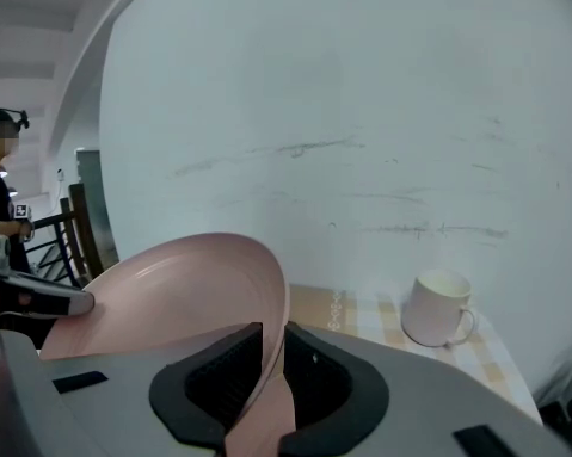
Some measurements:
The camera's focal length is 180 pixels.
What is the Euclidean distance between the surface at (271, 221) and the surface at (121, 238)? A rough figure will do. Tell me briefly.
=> Estimated: 81 centimetres.
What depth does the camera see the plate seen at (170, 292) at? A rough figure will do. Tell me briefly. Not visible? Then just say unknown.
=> About 17 centimetres from the camera.
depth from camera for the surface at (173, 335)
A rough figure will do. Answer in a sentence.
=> The depth is 14 centimetres.
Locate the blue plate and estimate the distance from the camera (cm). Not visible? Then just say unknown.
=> unknown
